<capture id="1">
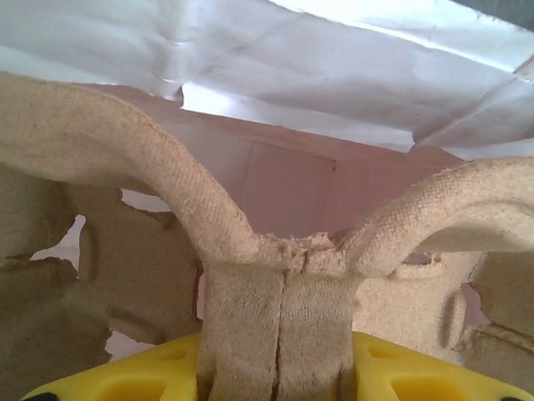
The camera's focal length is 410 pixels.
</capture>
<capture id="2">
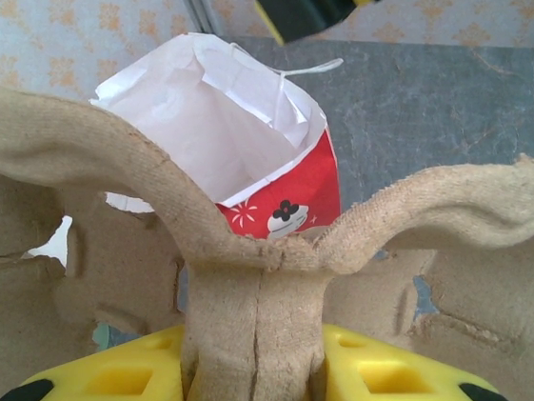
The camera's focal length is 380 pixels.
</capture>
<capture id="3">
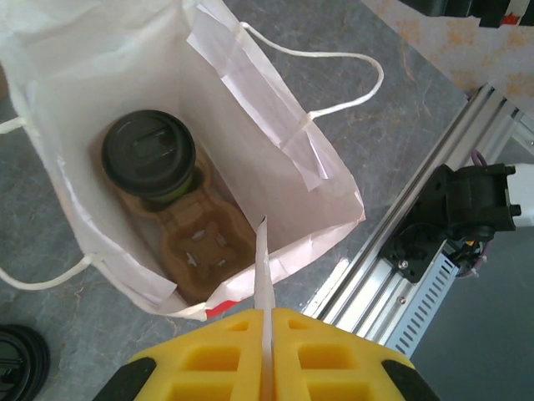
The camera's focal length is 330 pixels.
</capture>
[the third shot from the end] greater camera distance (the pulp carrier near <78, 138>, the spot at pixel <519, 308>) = The spot at pixel <519, 308>.
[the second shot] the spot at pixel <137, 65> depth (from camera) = 36.3 cm.
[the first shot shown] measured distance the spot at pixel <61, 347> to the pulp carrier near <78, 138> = 8.0 cm.
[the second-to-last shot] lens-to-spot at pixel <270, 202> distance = 28.0 cm.
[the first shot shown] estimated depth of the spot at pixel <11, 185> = 9.9 cm.
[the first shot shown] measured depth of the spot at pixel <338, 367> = 6.9 cm.
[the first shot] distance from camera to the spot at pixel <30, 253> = 11.1 cm.
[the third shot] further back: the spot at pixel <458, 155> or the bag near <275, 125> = The spot at pixel <458, 155>.
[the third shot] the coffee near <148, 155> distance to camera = 30.9 cm.
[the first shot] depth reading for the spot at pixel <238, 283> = 6.7 cm.
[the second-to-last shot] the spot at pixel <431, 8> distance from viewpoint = 65.5 cm.
